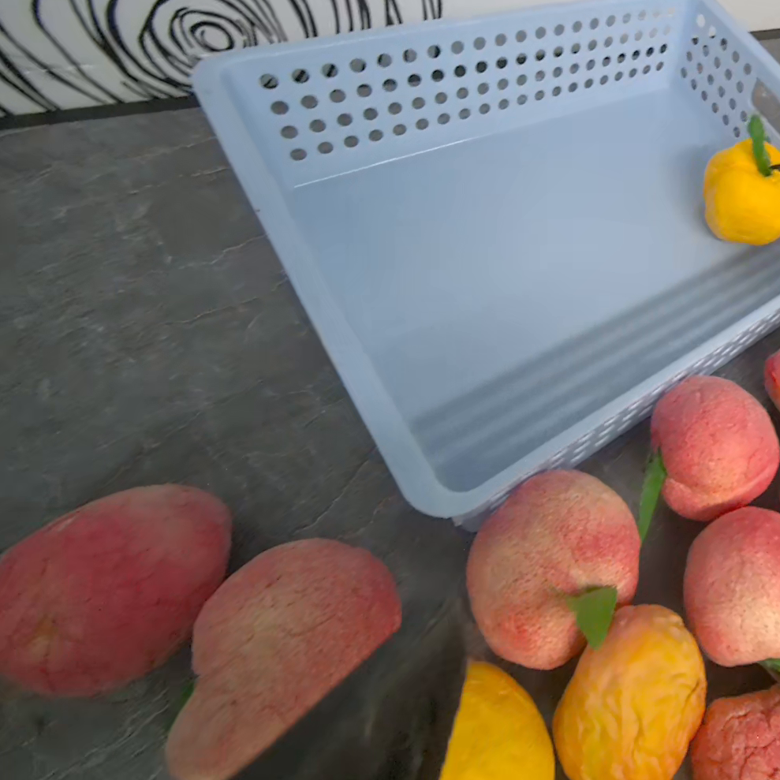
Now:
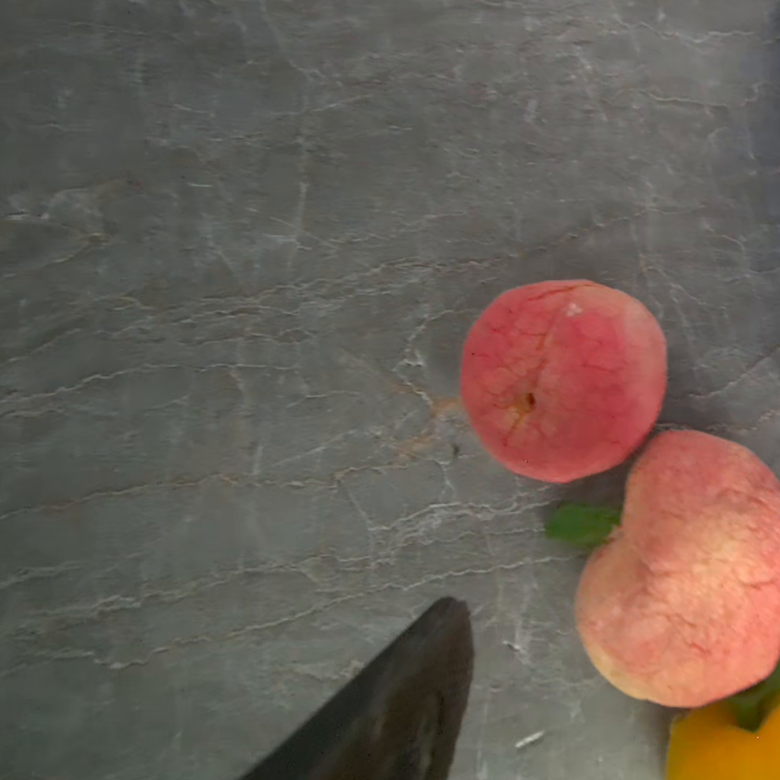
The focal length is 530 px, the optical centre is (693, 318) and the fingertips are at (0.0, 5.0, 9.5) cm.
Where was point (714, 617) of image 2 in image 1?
[275, 676]
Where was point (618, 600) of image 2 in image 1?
[189, 722]
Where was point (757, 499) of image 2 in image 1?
[309, 568]
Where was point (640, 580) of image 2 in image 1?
[202, 693]
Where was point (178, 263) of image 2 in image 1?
out of view
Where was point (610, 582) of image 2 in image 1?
[183, 715]
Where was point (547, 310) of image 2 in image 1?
[45, 540]
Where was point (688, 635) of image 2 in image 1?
[257, 704]
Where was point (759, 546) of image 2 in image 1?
[309, 599]
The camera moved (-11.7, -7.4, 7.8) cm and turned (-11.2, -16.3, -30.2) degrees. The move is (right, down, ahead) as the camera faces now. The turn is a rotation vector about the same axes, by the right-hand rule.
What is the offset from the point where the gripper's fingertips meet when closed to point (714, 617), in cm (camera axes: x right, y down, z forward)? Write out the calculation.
Same point in image 1: (275, 676)
Lens distortion: small
Corrected for the turn = (275, 676) rotated by (11.2, 16.3, 30.2) degrees = (425, 339)
Parallax in x = 425 - 714 = -289 px
Pixels from centre = 425 - 693 = -268 px
Depth = (focal length × move right - pixels from centre × move ahead) / parallax = (530 × (-11.7) - (-268) × 7.8) / (-289) = (-6201 - (-2090.4)) / (-289) = -4110.6 / (-289) = 14.2 cm
Right of the camera ≈ 0.5 cm
Down from the camera ≈ 7.5 cm
Offset = (right, down, depth) - fingertips = (0.5, 7.5, 14.2) - (0.0, 5.0, 9.5) = (0.5, 2.5, 4.7) cm
Would closing now pinch that exact spot? no
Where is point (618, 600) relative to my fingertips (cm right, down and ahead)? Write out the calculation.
Same point in image 1: (189, 722)
Lens distortion: small
Corrected for the turn = (189, 722) rotated by (11.2, 16.3, 30.2) degrees = (367, 334)
Parallax in y = 334 - 600 = -266 px
Pixels from centre = 334 - 318 = 16 px
Depth = (focal length × move down - pixels from centre × move ahead) / parallax = (530 × (-7.4) - 16 × 7.8) / (-266) = (-3922 - 124.8) / (-266) = -4046.8 / (-266) = 15.2 cm
Right of the camera ≈ -2.2 cm
Down from the camera ≈ 7.6 cm
Offset = (right, down, depth) - fingertips = (-2.2, 7.6, 15.2) - (0.0, 5.0, 9.5) = (-2.2, 2.6, 5.7) cm
Would closing now pinch that exact spot? no
